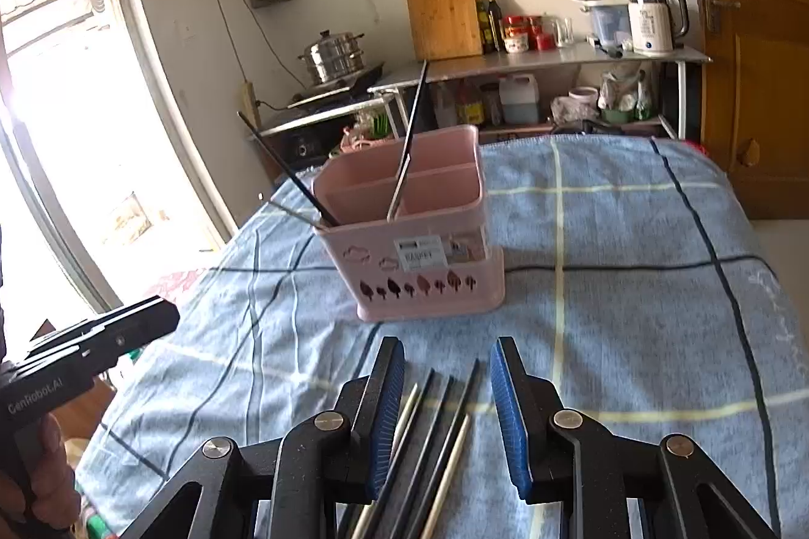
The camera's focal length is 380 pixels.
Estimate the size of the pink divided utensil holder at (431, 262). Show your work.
Actual span ≈ 17.1 cm
Edges: (388, 143), (425, 317)
Span in pixels = √((425 - 388)² + (317 - 143)²) = 178 px
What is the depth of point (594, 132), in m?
1.249
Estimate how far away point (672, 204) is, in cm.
38.7
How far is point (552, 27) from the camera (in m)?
1.344
